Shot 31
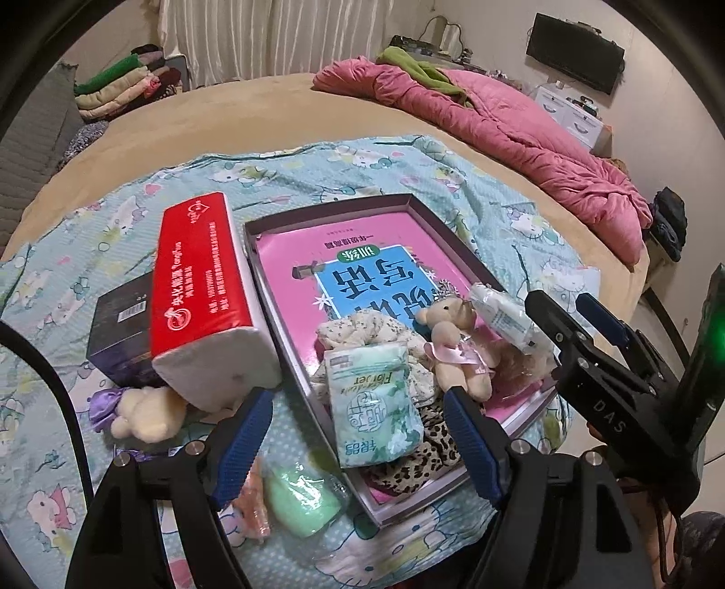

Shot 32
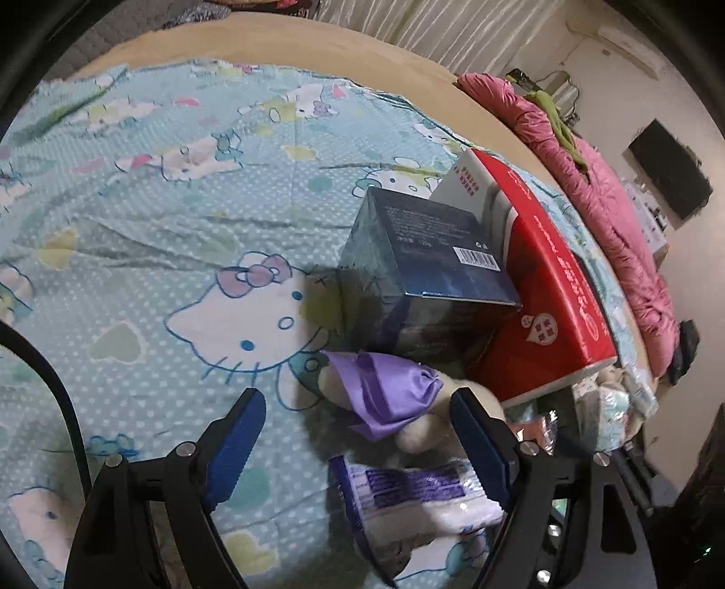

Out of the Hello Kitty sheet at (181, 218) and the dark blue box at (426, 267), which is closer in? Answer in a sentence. The dark blue box is closer to the camera.
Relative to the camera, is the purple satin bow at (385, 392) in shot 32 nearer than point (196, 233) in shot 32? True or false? true
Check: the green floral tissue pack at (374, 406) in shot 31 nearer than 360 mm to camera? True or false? true
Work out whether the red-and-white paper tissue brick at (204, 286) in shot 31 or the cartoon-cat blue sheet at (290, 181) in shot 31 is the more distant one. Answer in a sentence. The cartoon-cat blue sheet is further.
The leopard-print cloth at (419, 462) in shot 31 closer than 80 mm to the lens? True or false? false
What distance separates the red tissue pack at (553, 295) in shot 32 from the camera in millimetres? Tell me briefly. Around 118 mm.
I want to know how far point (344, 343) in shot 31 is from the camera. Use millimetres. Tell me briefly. Approximately 203 mm.
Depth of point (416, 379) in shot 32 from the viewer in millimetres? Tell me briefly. 108 mm.
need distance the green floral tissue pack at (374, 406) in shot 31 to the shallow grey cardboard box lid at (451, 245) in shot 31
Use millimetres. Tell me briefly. Just about 236 mm.
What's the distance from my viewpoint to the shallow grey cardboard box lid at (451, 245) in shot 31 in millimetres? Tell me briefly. About 317 mm.
